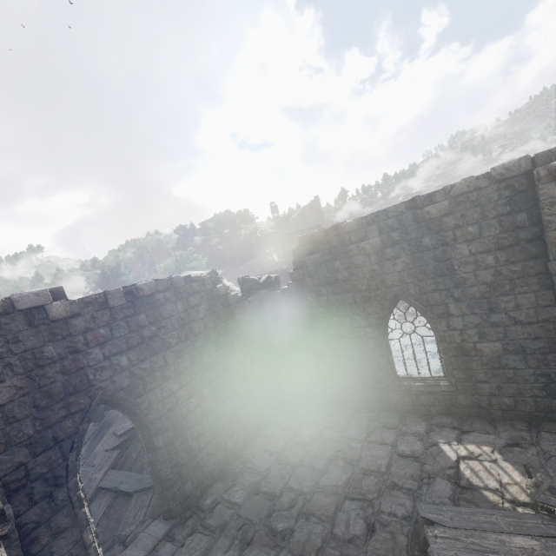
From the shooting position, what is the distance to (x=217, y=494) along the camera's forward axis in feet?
26.8

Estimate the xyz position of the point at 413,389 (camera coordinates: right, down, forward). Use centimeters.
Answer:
(449, 371, 924)

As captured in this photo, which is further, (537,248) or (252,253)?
(252,253)

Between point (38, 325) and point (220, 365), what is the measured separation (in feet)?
17.1

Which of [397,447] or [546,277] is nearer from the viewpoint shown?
[546,277]

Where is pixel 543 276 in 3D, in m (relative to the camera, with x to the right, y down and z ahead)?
(6.60, -0.03, 6.91)

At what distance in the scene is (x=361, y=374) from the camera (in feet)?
33.3

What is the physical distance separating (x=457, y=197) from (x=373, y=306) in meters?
3.97

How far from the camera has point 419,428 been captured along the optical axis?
28.5 ft

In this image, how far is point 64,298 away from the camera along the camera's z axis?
6828 millimetres

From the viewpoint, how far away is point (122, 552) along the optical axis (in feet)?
23.4

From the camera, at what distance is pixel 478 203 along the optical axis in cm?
726

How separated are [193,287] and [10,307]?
454 centimetres

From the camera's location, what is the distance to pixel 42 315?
609 centimetres

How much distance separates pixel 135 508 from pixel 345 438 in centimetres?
678

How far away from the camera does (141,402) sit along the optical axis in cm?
738

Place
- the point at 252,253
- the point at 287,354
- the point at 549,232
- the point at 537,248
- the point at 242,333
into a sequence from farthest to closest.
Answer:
the point at 252,253 > the point at 287,354 > the point at 242,333 > the point at 537,248 > the point at 549,232

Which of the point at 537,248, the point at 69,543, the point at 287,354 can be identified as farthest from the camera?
the point at 287,354

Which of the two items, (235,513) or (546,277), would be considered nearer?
(546,277)

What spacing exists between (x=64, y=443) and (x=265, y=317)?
7.35 meters

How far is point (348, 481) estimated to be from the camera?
7.49 metres

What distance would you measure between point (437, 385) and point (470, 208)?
215 inches

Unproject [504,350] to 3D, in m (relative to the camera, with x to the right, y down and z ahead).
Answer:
(6.25, 2.00, 7.67)
